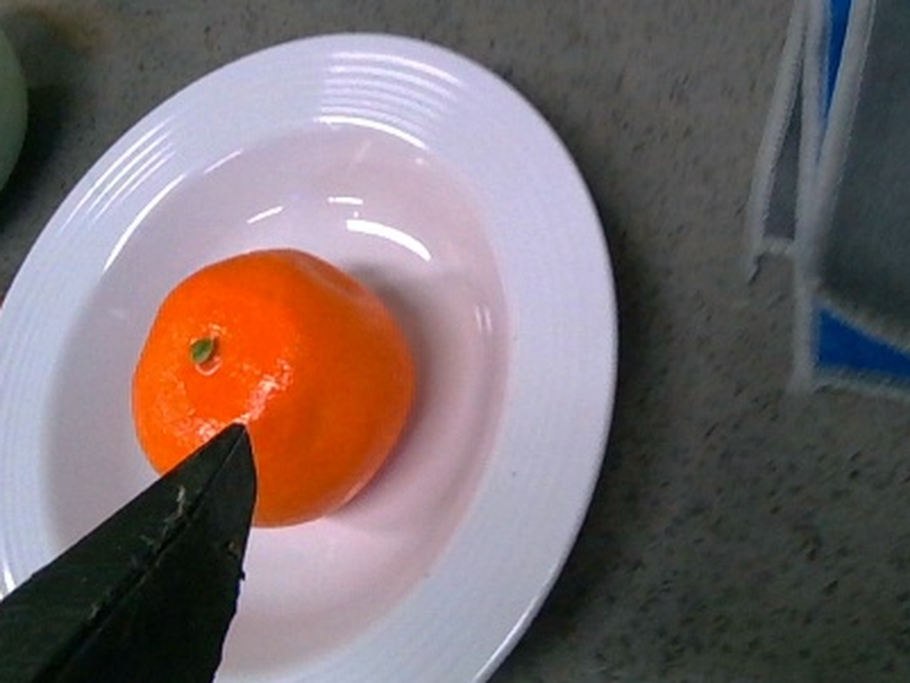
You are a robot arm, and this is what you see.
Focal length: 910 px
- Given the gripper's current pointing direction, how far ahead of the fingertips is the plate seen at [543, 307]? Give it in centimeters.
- 11.8 centimeters along the approach axis.
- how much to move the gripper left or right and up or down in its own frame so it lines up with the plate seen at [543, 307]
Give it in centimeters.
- Move the gripper 0.5 centimeters left and 6.0 centimeters down.
